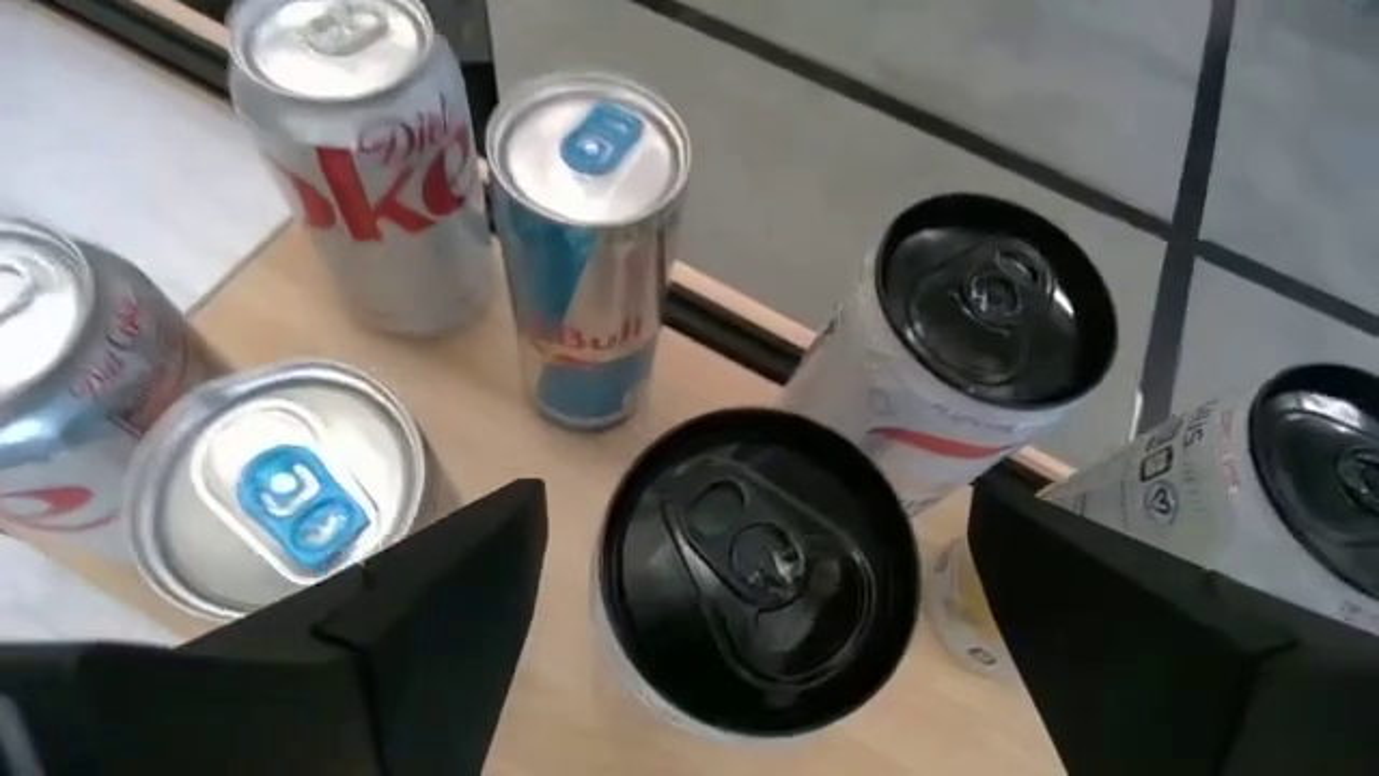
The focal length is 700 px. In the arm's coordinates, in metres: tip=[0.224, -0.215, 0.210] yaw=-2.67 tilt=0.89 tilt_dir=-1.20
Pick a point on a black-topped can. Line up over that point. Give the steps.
Black-topped can: at (755, 550)
Going straight down, the gripper lands at: (751, 539)
Error right in the image ≈ 0.000 m
Error up in the image ≈ -0.002 m
Image right, in the arm's axes = (cos(yaw), sin(yaw)) = (cos(-2.67), sin(-2.67)) = (-0.891, -0.454)
Image up, in the arm's axes = (-sin(yaw), cos(yaw)) = (0.454, -0.891)
Move = error right · image right + error up · image up = 0.000 · (-0.891, -0.454) + (-0.002) · (0.454, -0.891) = (-0.001, 0.002) m
Goal = tip + move = (0.224, -0.215) + (-0.001, 0.002) = (0.223, -0.213) m
Distance to move = √((-0.001)² + 0.002²) = 0.002 m
Lined up before the move (within 0.02 m)? 0.002 < 0.02, so yes
